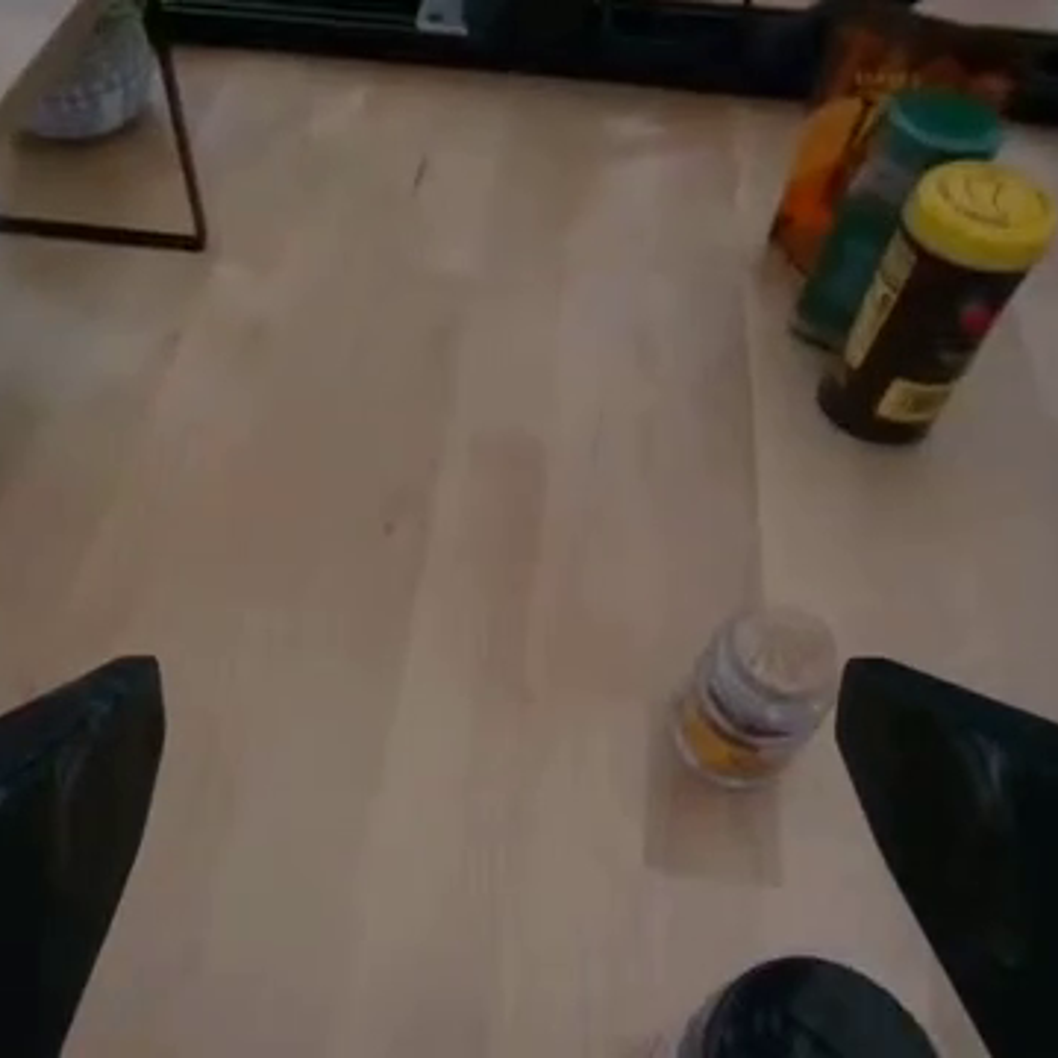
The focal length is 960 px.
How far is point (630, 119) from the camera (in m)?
0.568
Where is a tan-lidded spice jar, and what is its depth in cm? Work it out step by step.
Location: (756, 700)
Edges: (698, 664), (814, 726)
Span in pixels = √((814 − 698)² + (726 − 664)²) = 132 px
Actual span ≈ 3.9 cm
Distance from the camera = focal length × actual span ÷ span in pixels = 960 × 3.9 ÷ 132 = 28.4 cm
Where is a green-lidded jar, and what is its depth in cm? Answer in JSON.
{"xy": [938, 127], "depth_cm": 36.5}
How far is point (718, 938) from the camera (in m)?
0.293
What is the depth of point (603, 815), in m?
0.316
